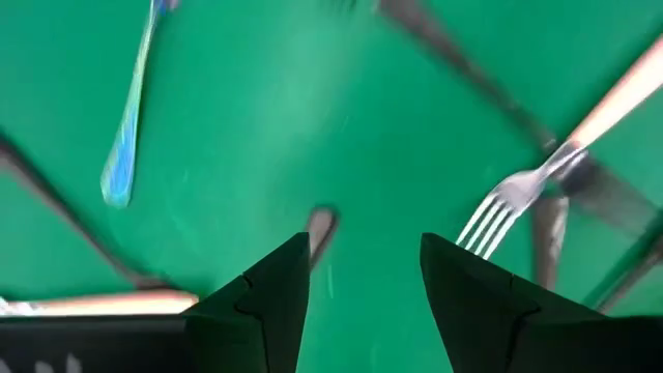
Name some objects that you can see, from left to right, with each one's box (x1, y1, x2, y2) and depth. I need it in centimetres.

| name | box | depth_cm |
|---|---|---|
| dark metal utensil | [0, 133, 175, 290] | 21.6 |
| fork with wooden handle | [0, 290, 198, 317] | 23.0 |
| blue handled utensil | [100, 0, 177, 207] | 21.7 |
| dark metal utensil | [305, 205, 339, 269] | 21.9 |
| dark metal utensil | [379, 0, 657, 237] | 20.4 |
| fork with wooden handle | [456, 36, 663, 259] | 21.5 |
| dark metal utensil | [532, 196, 569, 291] | 20.8 |
| dark metal utensil | [598, 236, 663, 314] | 21.8 |

